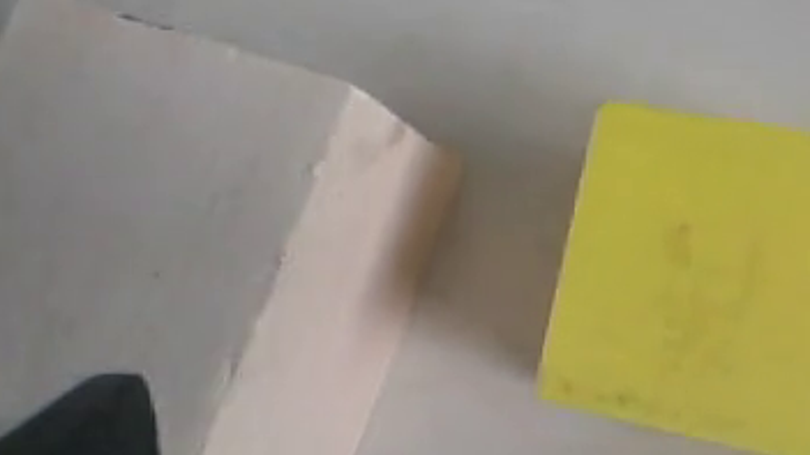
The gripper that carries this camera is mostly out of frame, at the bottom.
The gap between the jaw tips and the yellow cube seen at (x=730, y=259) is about 9.7 cm.
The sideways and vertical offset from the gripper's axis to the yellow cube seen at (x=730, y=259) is 3.6 cm right and 2.2 cm down.
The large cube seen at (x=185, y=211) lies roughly 11.7 cm from the fingertips.
